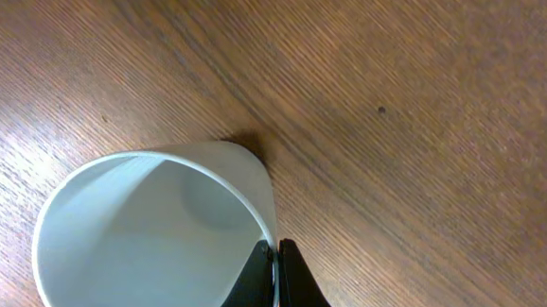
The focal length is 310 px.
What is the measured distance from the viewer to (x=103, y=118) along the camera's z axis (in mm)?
177

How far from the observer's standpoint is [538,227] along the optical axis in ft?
0.55

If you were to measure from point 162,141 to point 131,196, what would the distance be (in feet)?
0.15

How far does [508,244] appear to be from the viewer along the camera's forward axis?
0.17 m

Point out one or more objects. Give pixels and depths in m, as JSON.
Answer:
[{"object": "round white cup", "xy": [147, 242], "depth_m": 0.140}]

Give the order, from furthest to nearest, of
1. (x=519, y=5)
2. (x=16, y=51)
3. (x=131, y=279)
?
(x=16, y=51) > (x=519, y=5) > (x=131, y=279)

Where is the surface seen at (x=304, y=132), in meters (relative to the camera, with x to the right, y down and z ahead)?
(0.017, -0.012, 0.170)

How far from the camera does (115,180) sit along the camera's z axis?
0.12 meters

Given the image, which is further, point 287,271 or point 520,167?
point 520,167

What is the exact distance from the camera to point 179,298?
13.0cm

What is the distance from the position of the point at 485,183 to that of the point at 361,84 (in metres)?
0.09

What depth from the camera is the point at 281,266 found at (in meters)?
0.08

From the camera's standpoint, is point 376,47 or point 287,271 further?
point 376,47

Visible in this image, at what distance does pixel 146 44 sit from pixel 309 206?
0.13 m

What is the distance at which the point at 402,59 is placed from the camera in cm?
16.2

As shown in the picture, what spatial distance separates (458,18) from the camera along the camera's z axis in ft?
0.51

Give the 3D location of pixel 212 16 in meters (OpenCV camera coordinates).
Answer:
(-0.033, -0.074, 0.165)
